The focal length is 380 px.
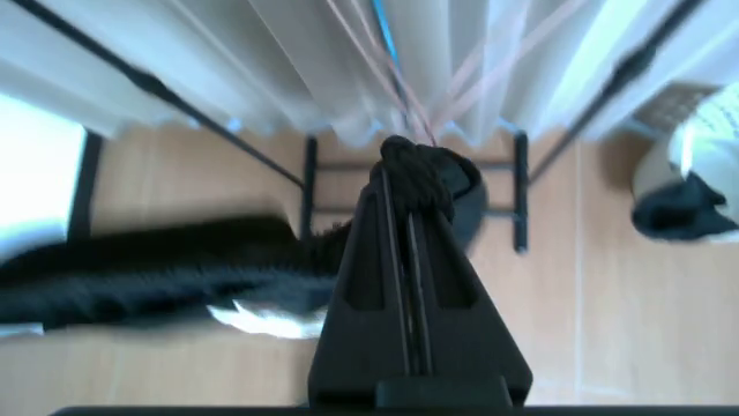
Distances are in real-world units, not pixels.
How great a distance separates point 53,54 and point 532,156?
1.515 metres

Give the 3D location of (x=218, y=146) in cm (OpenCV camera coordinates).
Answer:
(-63.2, -26.7, 159.1)

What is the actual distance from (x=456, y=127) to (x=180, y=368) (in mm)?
1393

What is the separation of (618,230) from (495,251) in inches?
15.02

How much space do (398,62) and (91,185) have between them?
5.187 feet

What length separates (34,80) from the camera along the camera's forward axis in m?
1.273

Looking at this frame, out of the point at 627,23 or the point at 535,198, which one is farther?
the point at 535,198

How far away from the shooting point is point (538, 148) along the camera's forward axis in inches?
50.98

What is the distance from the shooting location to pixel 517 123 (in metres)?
1.245

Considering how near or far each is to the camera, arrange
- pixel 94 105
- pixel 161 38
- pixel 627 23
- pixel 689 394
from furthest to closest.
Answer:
pixel 94 105 > pixel 689 394 > pixel 161 38 > pixel 627 23

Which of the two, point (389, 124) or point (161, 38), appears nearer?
point (161, 38)

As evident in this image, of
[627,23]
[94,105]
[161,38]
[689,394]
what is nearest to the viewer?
[627,23]

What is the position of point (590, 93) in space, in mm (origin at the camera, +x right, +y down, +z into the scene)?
(626, -328, 1058)

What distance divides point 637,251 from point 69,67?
1.856 meters

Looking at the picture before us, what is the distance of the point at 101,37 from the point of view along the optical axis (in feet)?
2.887

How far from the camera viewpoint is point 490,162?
1.317 metres

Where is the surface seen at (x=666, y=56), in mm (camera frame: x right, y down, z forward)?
(633, -325, 795)

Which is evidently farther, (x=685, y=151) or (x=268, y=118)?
(x=268, y=118)

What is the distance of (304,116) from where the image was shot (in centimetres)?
132.2

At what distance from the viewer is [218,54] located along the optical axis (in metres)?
1.030

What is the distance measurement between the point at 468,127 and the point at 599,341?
78.1cm

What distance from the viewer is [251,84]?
117.7cm

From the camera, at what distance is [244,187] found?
5.009ft
